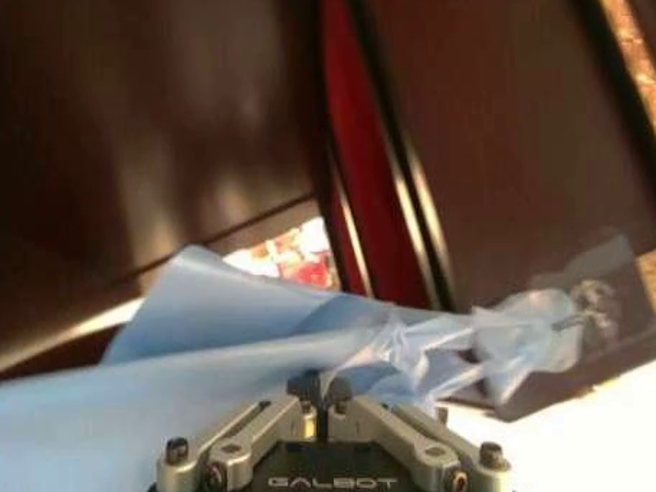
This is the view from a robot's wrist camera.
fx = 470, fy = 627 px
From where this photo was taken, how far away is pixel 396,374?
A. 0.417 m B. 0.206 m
B.
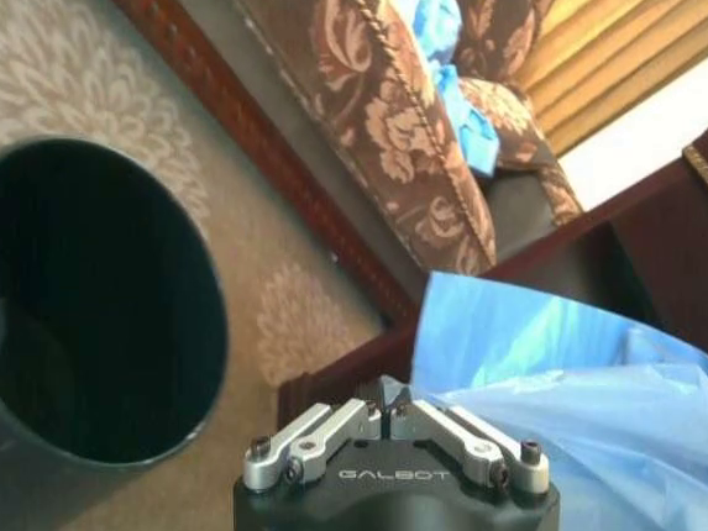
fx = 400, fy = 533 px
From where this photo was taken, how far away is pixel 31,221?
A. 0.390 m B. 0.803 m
A.
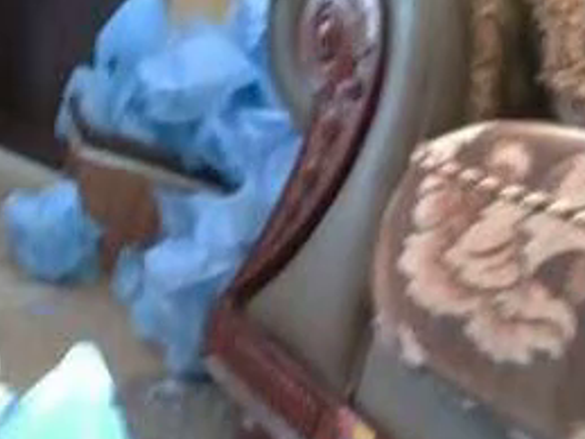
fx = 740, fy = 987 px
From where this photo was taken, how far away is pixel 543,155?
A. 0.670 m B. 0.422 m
A.
